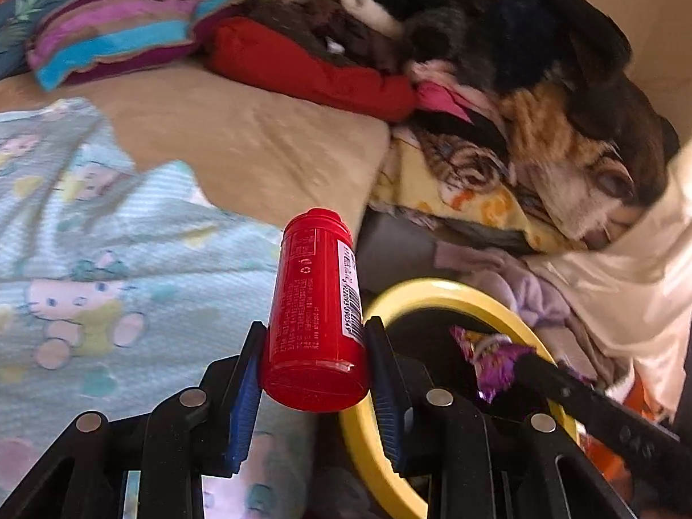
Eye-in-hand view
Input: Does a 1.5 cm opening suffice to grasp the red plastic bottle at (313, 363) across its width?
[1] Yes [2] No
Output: 2
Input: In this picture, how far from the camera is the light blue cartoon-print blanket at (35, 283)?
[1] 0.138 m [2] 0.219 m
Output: 2
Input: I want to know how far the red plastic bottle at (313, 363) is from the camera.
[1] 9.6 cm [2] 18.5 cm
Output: 1
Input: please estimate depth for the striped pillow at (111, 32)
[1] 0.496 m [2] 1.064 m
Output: 1
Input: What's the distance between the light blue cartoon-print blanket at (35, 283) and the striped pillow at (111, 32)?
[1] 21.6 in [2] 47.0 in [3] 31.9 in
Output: 1
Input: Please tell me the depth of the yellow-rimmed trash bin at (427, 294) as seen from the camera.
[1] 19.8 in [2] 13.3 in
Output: 2
